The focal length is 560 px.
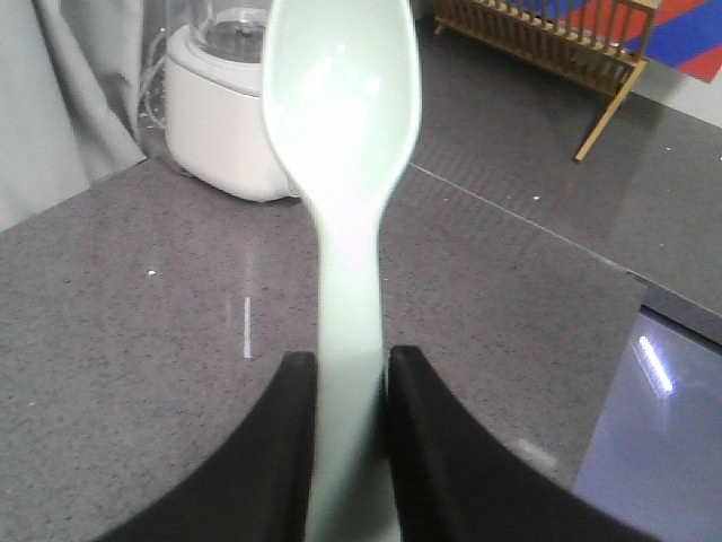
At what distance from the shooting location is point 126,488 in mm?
448

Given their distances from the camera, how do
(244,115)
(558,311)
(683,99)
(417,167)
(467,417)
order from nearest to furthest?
(467,417) → (244,115) → (558,311) → (417,167) → (683,99)

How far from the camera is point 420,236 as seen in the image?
28.64 inches

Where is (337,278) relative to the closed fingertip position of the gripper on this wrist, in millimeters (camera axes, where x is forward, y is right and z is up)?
(1, -3, 23)

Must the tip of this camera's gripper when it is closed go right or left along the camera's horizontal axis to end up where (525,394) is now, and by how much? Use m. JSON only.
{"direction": "right", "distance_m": 0.180}

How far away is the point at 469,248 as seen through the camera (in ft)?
2.381

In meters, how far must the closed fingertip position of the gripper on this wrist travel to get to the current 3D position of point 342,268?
0.026

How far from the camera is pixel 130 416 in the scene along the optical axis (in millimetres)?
490

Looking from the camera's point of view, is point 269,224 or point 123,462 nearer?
point 123,462

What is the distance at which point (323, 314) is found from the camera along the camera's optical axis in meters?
0.117

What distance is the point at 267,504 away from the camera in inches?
2.57

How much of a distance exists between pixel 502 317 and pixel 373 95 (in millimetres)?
542

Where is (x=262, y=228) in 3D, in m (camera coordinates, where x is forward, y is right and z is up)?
(0.693, -0.108, 0.023)

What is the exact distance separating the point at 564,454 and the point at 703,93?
91.9 centimetres

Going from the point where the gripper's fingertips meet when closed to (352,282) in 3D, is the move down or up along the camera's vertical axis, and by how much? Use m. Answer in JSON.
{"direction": "up", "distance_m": 0.022}

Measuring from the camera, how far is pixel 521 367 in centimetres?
59.4

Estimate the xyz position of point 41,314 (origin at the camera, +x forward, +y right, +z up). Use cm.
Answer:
(55.2, -30.3, -6.7)

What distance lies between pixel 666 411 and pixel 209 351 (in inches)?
20.90

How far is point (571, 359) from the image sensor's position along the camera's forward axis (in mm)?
615

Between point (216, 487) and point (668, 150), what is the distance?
3.700 ft

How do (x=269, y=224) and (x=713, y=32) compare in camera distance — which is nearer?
(x=269, y=224)

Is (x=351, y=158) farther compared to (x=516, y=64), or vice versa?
(x=516, y=64)

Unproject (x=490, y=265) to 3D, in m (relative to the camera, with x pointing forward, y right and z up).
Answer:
(0.707, 0.180, -0.024)

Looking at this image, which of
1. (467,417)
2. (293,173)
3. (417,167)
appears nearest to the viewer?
(467,417)

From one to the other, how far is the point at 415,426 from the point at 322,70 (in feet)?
0.319

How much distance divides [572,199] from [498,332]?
1.063 ft

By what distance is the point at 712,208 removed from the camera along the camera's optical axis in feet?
2.915
